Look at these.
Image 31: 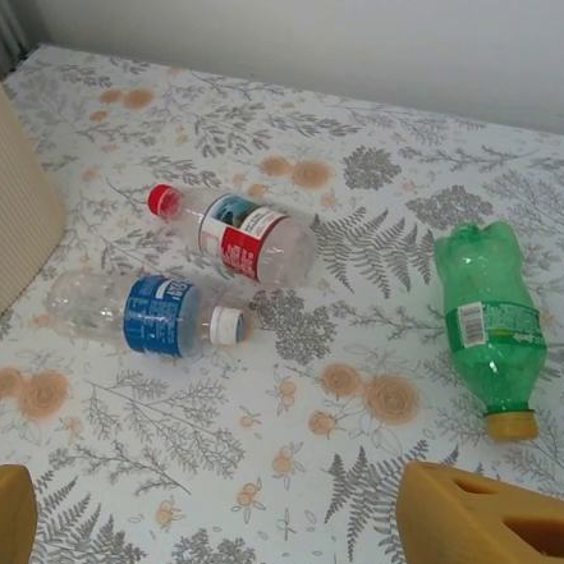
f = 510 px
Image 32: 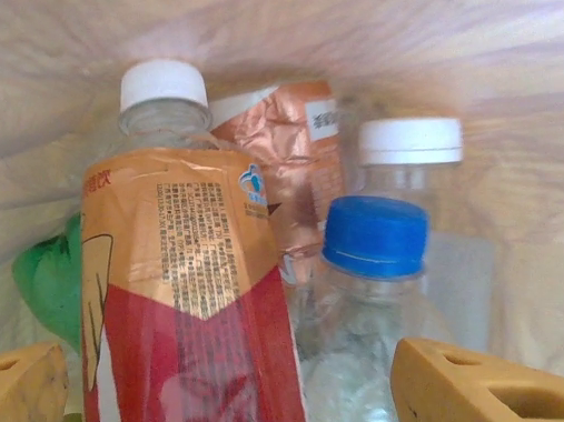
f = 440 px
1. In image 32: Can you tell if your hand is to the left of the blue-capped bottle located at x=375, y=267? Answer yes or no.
Yes
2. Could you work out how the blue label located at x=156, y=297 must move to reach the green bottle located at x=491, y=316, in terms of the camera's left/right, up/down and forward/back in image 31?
Right 23.7 centimetres / down 1.4 centimetres / back 5.0 centimetres
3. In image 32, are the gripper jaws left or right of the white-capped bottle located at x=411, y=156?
Left
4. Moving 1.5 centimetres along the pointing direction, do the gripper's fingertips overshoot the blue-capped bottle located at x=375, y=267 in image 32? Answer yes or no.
No
